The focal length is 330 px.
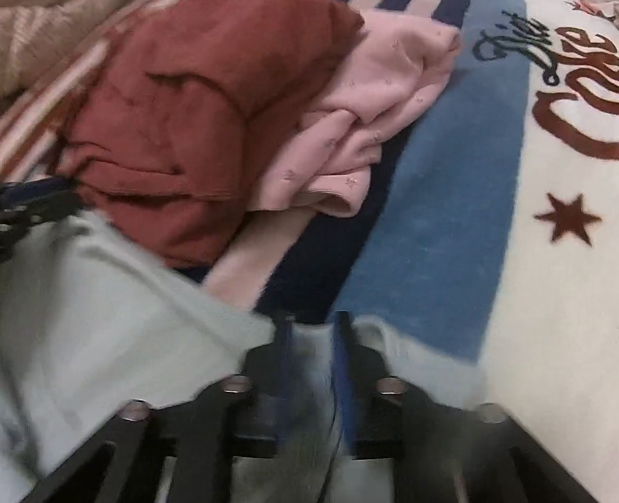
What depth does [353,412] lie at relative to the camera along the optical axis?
0.074 meters

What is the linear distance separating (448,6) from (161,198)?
1.107ft

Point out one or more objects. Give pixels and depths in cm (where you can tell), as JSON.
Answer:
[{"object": "pink garment", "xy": [387, 99], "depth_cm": 16.1}, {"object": "beige duvet", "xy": [47, 17]}, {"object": "dark red garment", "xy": [185, 115], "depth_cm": 13.7}, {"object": "light blue garment", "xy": [100, 303], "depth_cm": 15.8}]

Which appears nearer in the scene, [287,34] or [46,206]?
[287,34]

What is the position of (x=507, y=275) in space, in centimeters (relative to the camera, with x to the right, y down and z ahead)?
(8.9, 1.2, 13.1)

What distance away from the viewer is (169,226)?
0.511 ft

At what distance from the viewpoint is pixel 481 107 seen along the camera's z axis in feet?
0.580

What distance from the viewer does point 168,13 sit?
0.170 m

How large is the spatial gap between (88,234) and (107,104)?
3.79 inches

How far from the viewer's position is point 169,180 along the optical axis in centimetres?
15.2

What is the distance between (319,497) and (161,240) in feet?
0.461

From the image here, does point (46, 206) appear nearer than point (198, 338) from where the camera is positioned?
No

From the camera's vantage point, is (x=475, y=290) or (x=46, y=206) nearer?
(x=475, y=290)

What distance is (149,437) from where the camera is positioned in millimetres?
61

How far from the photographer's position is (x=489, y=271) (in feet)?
0.439

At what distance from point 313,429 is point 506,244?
0.119m

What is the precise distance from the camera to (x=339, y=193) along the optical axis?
150 mm

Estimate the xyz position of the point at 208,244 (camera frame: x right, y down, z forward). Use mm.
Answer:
(-48, -3, 154)
